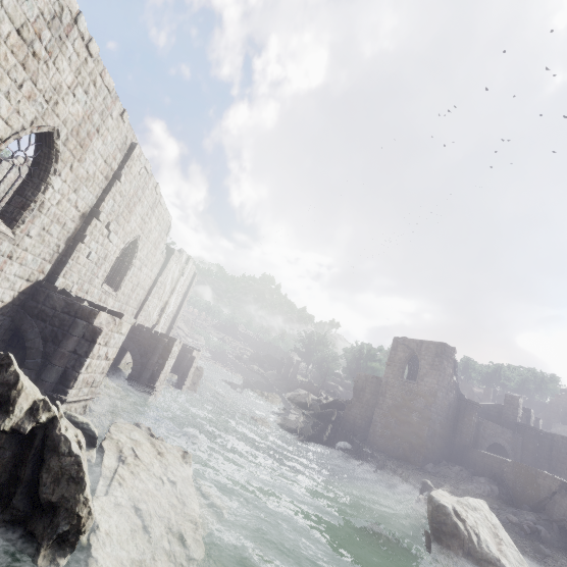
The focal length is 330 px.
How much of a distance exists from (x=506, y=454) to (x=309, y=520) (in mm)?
26875

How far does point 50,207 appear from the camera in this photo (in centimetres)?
1023

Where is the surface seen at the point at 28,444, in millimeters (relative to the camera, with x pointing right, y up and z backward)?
(-4832, -3018, -6156)

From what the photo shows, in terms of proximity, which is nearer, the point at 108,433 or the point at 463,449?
the point at 108,433

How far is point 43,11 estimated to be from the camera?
24.2 ft

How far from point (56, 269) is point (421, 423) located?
102 ft

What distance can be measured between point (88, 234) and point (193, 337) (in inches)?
2765

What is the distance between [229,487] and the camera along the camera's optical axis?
47.3ft

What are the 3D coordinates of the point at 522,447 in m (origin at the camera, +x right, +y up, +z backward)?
(22.94, -15.64, -33.13)

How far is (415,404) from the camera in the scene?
32.0 meters

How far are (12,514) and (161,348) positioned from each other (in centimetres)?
1476

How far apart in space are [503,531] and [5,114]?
84.3ft

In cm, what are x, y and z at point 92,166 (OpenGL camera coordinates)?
(-688, 421, -1128)

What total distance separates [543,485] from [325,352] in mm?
52819

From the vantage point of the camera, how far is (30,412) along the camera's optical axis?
6.24 metres

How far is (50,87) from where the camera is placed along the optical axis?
841 centimetres

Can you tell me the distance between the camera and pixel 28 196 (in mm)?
9447

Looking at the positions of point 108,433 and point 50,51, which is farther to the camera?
point 108,433

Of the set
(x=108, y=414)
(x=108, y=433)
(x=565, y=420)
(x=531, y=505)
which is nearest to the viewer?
(x=108, y=433)

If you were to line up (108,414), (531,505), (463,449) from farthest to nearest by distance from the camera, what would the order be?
(463,449)
(531,505)
(108,414)

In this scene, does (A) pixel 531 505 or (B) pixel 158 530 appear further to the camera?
(A) pixel 531 505

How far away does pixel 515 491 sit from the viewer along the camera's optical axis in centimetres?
2428

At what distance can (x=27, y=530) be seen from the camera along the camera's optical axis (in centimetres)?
564
